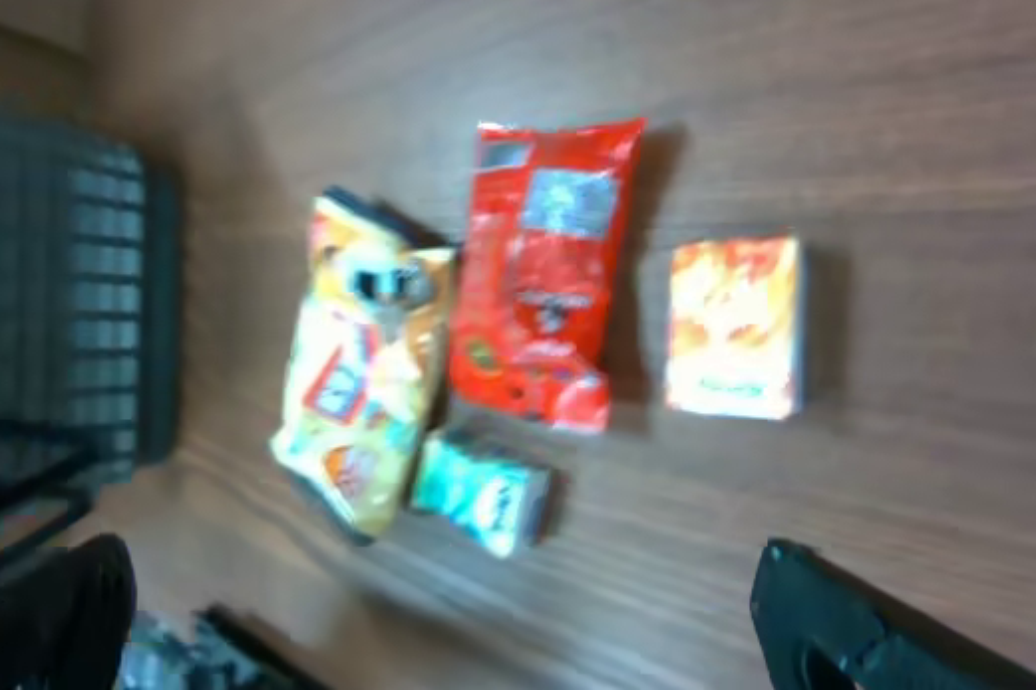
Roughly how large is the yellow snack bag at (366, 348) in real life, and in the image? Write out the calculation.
Actual span ≈ 20.0 cm
Endpoints: (336, 517), (391, 216)
Span in pixels = √((391 − 336)² + (517 − 216)²) = 306 px
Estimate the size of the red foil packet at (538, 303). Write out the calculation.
Actual span ≈ 15.0 cm
Endpoints: (524, 416), (560, 132)
Span in pixels = √((560 − 524)² + (416 − 132)²) = 286 px
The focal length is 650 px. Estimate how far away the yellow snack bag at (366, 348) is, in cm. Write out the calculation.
Distance from the camera = focal length × actual span / span in pixels = 650 × 20.0 / 306 = 42.5 cm
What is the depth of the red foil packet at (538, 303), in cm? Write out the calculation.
Distance from the camera = focal length × actual span / span in pixels = 650 × 15.0 / 286 = 34.1 cm
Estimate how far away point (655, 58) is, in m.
0.323
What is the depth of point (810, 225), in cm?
27.6
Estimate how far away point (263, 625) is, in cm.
56.1
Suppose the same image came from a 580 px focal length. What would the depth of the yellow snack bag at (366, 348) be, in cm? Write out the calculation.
Distance from the camera = focal length × actual span / span in pixels = 580 × 20.0 / 306 = 37.9 cm
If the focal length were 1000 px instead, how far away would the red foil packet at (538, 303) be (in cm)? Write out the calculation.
Distance from the camera = focal length × actual span / span in pixels = 1000 × 15.0 / 286 = 52.4 cm
